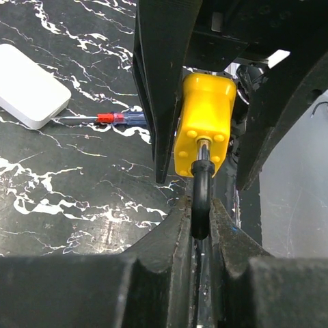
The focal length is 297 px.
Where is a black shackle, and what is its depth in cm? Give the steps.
Pixel: (200, 185)
Endpoints: (197, 239), (205, 140)
Span in pixels = sqrt((205 - 197)^2 + (239 - 140)^2) = 99 px
Physical span: about 4.4 cm
Depth = focal length * physical span / span in pixels = 297 * 4.4 / 99 = 13.2 cm
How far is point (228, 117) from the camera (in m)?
0.139
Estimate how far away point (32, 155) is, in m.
0.361
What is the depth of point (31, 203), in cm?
33.8
